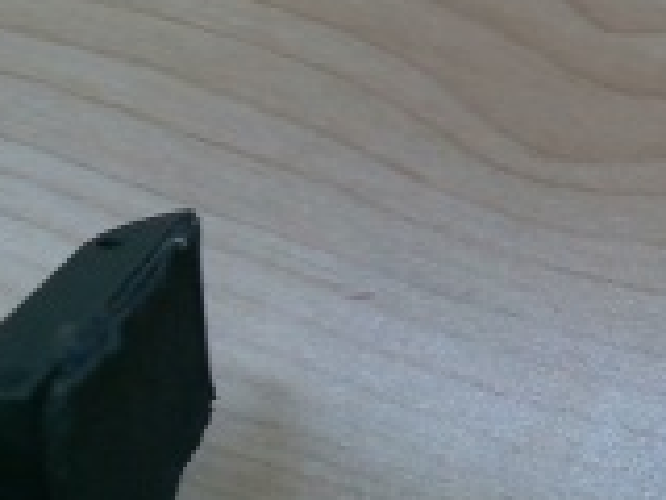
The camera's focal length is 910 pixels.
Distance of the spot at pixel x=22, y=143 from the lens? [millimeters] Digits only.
142
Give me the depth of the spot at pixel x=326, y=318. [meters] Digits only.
0.123
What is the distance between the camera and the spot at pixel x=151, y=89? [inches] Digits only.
5.6
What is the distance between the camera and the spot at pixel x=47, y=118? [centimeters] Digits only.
14.3
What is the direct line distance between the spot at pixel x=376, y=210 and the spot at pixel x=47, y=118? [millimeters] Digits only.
53
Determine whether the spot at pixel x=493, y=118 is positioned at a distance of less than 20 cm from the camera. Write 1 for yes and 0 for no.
1
